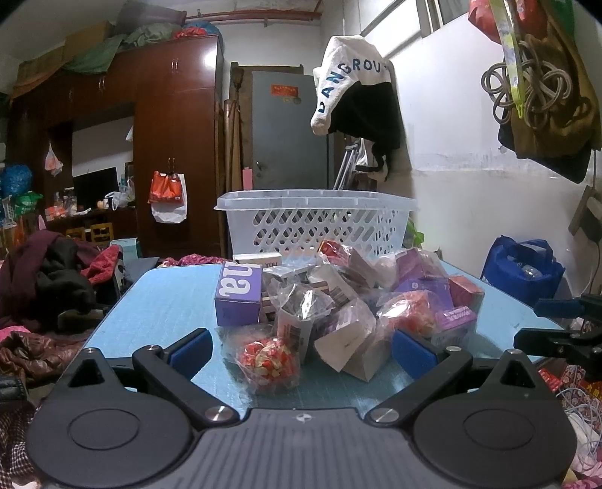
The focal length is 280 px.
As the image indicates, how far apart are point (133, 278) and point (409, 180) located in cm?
141.3

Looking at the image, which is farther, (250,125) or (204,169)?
(250,125)

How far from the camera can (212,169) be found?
86.96 inches

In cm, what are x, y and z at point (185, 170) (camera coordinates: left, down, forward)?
(99.1, -83.6, 216.4)

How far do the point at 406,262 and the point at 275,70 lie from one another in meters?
2.983

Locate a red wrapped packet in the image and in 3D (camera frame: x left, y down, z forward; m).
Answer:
(269,359), at (0.022, 0.065, 0.189)

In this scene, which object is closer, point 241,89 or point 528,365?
point 528,365

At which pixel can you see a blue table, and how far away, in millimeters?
[158, 301], 344 millimeters

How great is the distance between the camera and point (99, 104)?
69.82 inches

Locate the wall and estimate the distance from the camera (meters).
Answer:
[432, 107], 0.987 meters

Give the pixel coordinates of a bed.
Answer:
(49, 290)

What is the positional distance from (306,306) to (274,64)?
3.135m

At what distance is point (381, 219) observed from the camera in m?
0.369

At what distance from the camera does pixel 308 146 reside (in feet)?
8.510

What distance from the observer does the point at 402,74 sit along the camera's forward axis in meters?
1.150

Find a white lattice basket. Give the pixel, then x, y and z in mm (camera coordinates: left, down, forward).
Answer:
[316, 222], at (-20, -57, 354)

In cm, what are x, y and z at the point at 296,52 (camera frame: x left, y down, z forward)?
(5.1, -234.3, 239.4)

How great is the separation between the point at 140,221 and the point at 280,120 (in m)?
1.615

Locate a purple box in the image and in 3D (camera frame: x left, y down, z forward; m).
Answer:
(239, 295), at (0.050, 0.023, 0.223)

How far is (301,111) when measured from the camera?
245.4 cm

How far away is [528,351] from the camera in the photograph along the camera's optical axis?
13.7 centimetres

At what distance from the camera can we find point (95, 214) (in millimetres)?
2124
